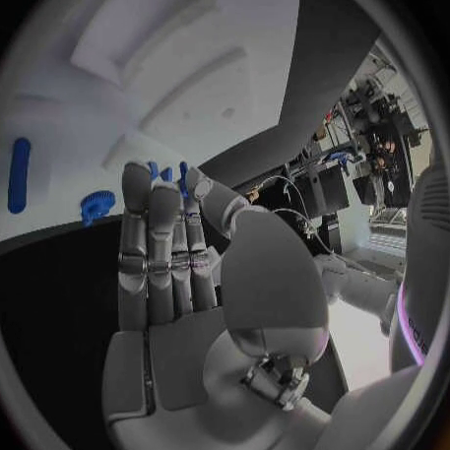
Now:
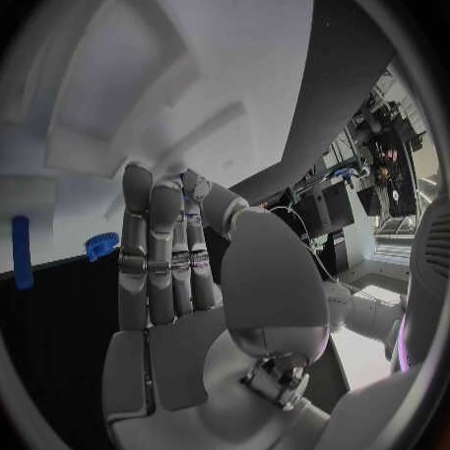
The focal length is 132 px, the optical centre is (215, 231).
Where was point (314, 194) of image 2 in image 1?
[310, 176]
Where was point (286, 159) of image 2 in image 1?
[283, 123]
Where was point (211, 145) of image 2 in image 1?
[213, 86]
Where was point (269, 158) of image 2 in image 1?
[266, 117]
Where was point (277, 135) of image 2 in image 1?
[274, 91]
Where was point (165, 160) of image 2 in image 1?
[170, 97]
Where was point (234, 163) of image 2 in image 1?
[234, 116]
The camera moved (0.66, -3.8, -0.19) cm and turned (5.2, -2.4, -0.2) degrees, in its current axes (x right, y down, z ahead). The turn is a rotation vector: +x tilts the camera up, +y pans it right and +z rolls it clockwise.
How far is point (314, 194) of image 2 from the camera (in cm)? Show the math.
Same point in image 1: (310, 176)
Lens distortion: too large to triangulate
Depth by eye ≈ 93.2 cm
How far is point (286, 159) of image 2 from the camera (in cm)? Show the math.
Same point in image 1: (283, 123)
Lens distortion: too large to triangulate
Depth by eye ≈ 21.9 cm
